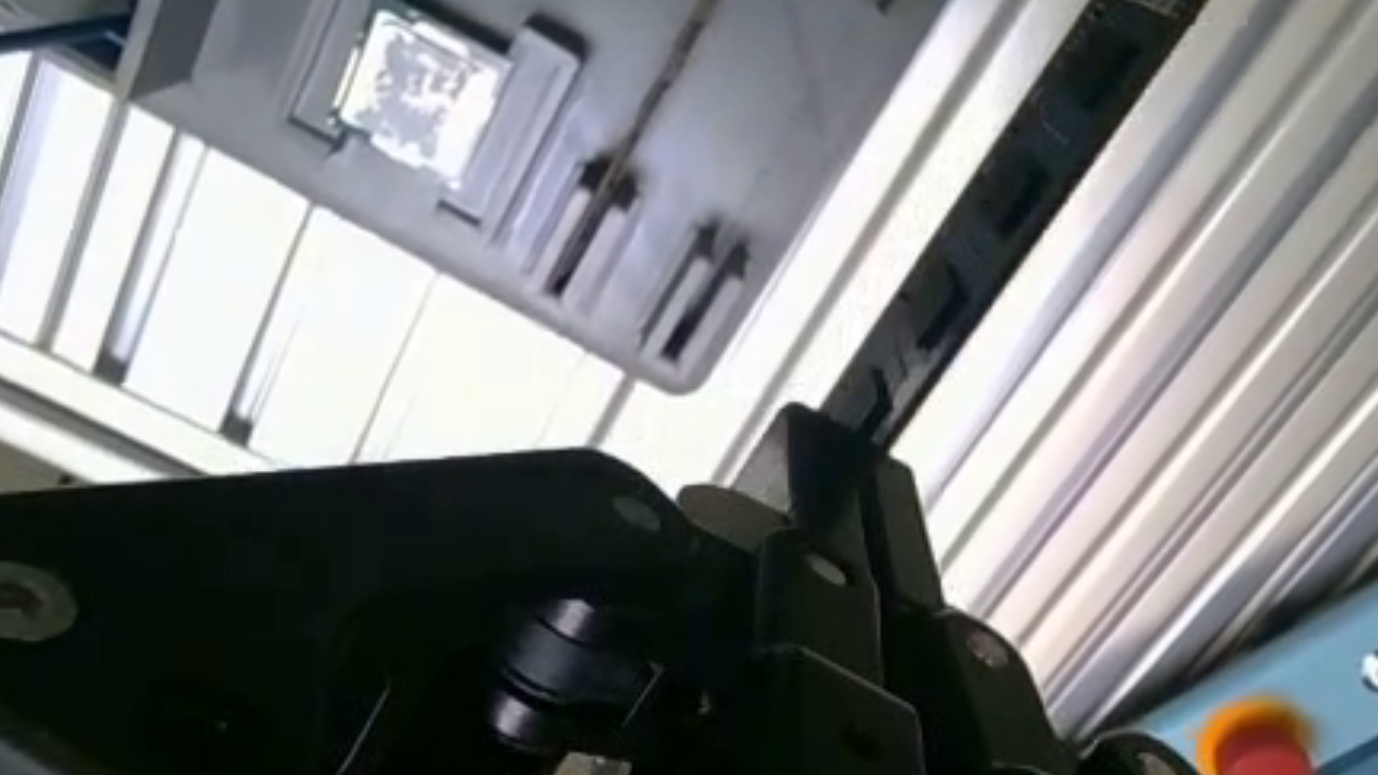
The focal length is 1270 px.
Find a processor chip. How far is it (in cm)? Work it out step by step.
Location: (422, 87)
Endpoints: (350, 59), (487, 127)
Apparent span = √((487 − 350)² + (127 − 59)²) = 153 px
Actual span ≈ 3.8 cm
Distance from the camera = focal length × actual span ÷ apparent span = 1270 × 3.8 ÷ 153 = 31.5 cm
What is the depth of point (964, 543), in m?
0.410
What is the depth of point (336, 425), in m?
0.387
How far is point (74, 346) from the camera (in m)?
0.373
